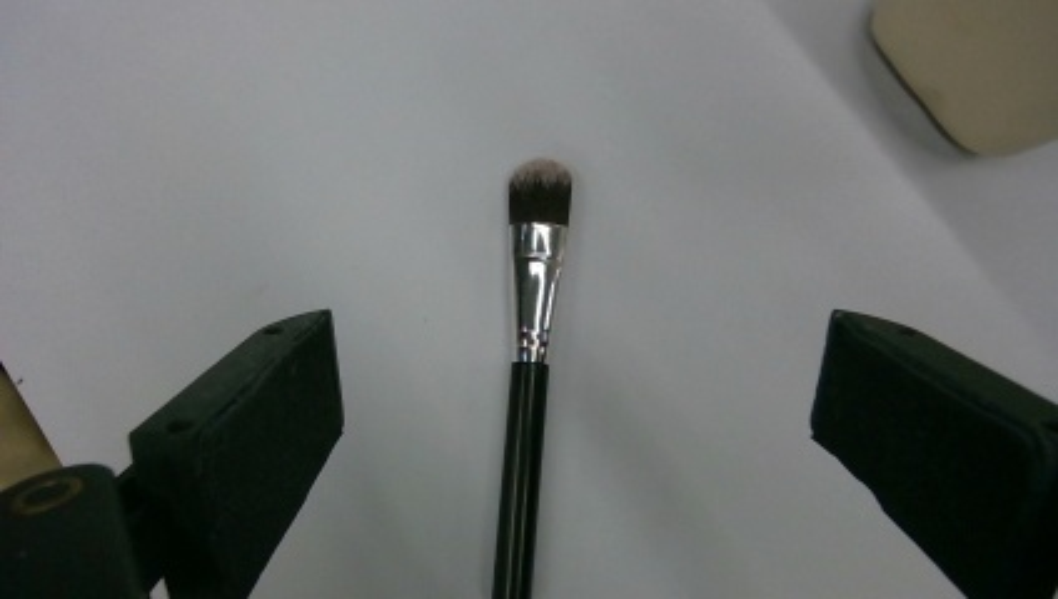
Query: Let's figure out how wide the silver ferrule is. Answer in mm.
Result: approx. 13 millimetres
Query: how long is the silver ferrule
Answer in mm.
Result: approx. 44 millimetres
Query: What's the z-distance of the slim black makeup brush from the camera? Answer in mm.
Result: approx. 179 millimetres
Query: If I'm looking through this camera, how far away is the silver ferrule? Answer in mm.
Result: approx. 176 millimetres
